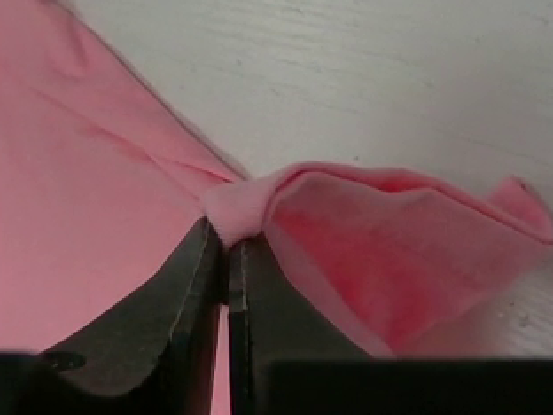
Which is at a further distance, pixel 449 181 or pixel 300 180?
pixel 449 181

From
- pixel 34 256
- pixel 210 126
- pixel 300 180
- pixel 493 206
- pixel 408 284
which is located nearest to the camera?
pixel 300 180

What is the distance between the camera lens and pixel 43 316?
0.359 meters

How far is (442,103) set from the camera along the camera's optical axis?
23.8 cm

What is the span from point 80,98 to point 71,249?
2.95 inches

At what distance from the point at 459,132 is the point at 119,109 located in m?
0.163

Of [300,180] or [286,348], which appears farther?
[300,180]

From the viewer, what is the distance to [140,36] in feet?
1.031

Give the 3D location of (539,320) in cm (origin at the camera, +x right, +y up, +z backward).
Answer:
(8.3, -3.5, -22.4)

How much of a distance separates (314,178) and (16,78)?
0.869ft

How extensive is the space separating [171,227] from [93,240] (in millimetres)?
52

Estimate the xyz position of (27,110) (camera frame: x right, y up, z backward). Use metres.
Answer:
(-0.132, 0.051, -0.362)

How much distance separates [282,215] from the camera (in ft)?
0.495

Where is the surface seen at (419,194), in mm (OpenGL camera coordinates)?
(36, 4, -176)

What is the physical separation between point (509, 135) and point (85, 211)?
0.205 m

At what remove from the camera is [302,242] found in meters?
0.160

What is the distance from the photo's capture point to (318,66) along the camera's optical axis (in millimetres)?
264

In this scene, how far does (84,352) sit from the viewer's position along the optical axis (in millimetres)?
78

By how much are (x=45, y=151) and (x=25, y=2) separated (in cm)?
8.0

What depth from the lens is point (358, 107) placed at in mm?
255

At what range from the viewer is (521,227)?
21.6cm

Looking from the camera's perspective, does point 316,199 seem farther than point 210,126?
No

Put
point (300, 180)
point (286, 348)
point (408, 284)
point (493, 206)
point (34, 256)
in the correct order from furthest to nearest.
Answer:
1. point (34, 256)
2. point (493, 206)
3. point (408, 284)
4. point (300, 180)
5. point (286, 348)
